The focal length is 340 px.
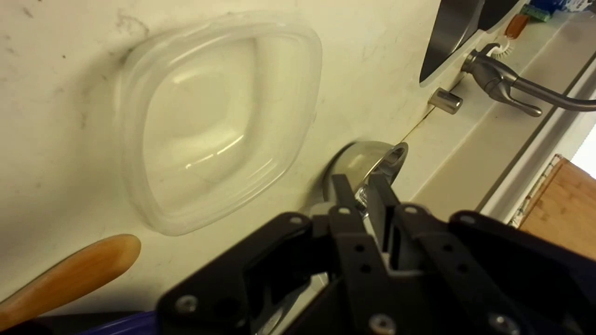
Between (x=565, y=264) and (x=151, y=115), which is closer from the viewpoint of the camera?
(x=565, y=264)

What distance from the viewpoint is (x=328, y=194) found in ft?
1.91

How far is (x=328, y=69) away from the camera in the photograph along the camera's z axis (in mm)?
397

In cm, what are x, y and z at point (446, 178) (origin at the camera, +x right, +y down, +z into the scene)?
(33.1, 2.3, 77.3)

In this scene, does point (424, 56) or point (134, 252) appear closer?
point (134, 252)

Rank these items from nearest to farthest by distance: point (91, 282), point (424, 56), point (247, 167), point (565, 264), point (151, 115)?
point (565, 264) → point (151, 115) → point (91, 282) → point (247, 167) → point (424, 56)

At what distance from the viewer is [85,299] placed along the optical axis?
12.61 inches

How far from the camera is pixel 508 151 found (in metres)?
0.81

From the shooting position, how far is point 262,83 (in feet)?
1.07

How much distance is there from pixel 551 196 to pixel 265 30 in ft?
2.53

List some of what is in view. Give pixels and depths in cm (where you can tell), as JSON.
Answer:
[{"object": "clear bowl", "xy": [213, 116]}, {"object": "steel bowl", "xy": [353, 161], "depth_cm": 53.4}]

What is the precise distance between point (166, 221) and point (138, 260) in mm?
52

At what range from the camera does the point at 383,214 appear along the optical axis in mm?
141

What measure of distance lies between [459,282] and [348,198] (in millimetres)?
63

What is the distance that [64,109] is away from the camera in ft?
0.68

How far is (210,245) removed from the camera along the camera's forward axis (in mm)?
433

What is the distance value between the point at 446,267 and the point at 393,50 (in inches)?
18.27

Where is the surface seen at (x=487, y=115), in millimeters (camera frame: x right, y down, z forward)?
(472, -133, 860)
